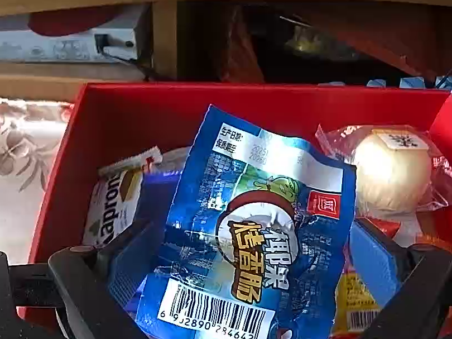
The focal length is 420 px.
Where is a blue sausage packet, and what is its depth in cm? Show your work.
Position in the image: (249, 262)
Endpoints: (168, 216), (339, 274)
Span in pixels = √((339 − 168)² + (274 − 216)²) = 181 px
True span ≈ 6.4 cm
Distance = focal length × true span / span in pixels = 420 × 6.4 / 181 = 14.9 cm
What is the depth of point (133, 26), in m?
0.337
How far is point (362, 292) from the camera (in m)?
0.218
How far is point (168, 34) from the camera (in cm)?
34.0
